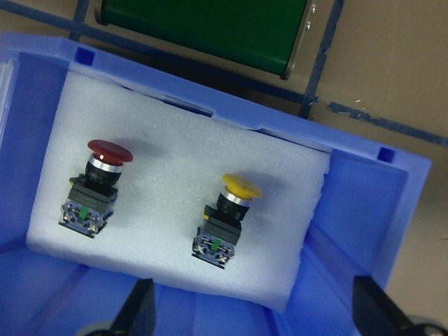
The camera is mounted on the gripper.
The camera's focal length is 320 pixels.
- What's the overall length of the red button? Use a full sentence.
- Physically, the red button is about 3.7 centimeters in length.
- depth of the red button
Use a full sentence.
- The red button is at a depth of 27.2 centimeters.
